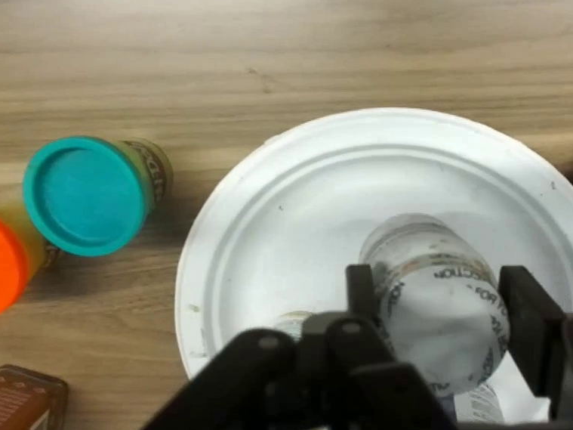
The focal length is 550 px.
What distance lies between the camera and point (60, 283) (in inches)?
12.38

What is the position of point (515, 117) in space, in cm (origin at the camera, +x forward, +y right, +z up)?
(25.3, 10.8, 4.6)

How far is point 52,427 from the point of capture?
12.76 inches

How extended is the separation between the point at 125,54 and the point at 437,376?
21.0 cm

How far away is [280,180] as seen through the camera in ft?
0.863

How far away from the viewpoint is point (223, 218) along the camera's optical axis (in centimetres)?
26.9

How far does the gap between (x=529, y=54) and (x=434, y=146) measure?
0.204 feet

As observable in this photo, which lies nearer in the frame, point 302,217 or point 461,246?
point 461,246

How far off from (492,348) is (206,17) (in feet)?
0.645

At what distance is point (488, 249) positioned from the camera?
26.7 centimetres

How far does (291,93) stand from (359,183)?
0.178 feet

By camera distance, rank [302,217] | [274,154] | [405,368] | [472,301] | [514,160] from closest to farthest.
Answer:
[405,368] → [472,301] → [514,160] → [274,154] → [302,217]

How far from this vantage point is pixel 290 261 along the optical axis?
0.943 ft

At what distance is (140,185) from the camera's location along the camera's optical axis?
23.7 cm

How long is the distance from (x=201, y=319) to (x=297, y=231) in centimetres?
6.6

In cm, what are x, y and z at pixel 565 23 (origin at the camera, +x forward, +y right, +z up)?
(23.9, 12.5, 8.6)

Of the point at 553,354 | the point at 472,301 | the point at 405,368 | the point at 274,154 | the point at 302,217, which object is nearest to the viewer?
the point at 405,368

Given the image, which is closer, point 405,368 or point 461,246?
point 405,368

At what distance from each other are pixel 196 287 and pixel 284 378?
0.173 metres

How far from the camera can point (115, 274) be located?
0.308 metres

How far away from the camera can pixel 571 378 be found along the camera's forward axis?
0.345 feet

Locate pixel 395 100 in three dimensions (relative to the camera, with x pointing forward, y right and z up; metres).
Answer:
(0.260, 0.052, 0.055)

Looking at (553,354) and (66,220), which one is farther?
(66,220)
